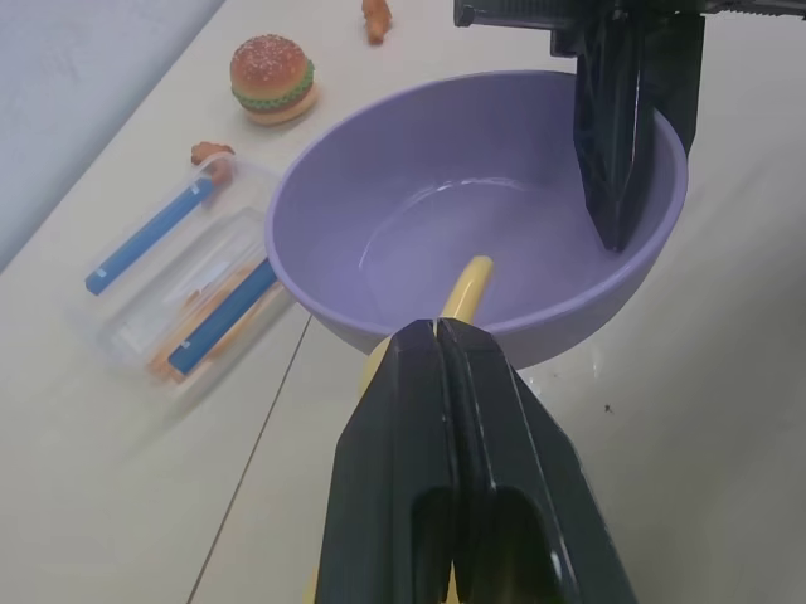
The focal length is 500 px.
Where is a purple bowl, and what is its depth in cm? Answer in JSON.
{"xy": [451, 170], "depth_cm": 22.2}
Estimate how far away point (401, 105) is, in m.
0.207
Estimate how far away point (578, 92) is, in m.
0.164
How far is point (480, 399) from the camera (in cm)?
6.6
